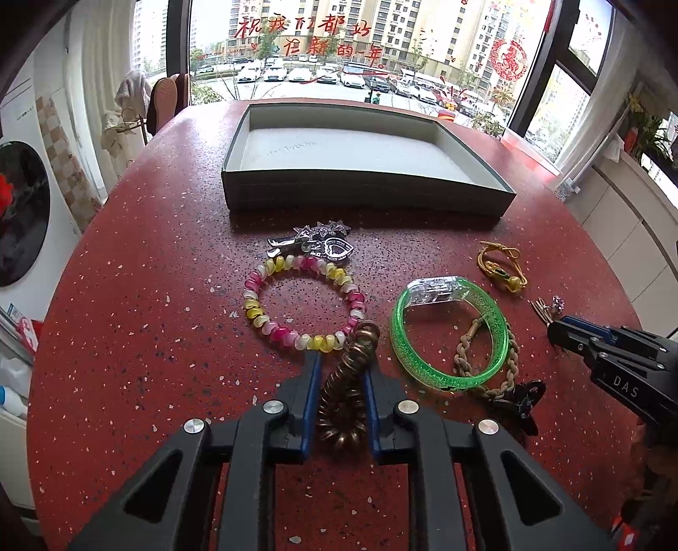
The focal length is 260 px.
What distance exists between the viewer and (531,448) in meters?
0.111

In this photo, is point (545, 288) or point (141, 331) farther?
point (545, 288)

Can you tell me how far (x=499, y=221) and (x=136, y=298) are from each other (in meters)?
0.344

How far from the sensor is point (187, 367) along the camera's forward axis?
116 mm

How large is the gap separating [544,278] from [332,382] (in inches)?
9.40

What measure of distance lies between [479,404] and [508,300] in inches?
3.72

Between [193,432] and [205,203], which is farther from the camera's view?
[205,203]

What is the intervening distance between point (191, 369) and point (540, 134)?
1.788m

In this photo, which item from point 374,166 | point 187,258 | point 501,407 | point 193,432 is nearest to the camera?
point 193,432

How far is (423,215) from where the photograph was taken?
0.222 m

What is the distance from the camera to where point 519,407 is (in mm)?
112

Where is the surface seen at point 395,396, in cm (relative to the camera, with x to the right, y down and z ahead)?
(1.9, 3.8, 8.7)

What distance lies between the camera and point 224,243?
0.169 meters

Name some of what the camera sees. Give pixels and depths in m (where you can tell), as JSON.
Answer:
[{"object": "green bangle", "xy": [449, 333]}, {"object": "braided band", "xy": [487, 373]}, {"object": "grey open box", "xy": [365, 187], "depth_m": 0.196}, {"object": "yellow hair tie", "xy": [504, 267]}, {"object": "pink-yellow bead bracelet", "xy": [303, 303]}, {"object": "brown spiral hair tie", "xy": [345, 394]}]

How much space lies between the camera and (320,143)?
27.7cm

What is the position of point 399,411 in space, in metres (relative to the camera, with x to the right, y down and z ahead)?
(0.018, 0.039, 0.076)

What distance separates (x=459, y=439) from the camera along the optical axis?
0.216ft

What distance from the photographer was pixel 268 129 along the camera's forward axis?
291 mm
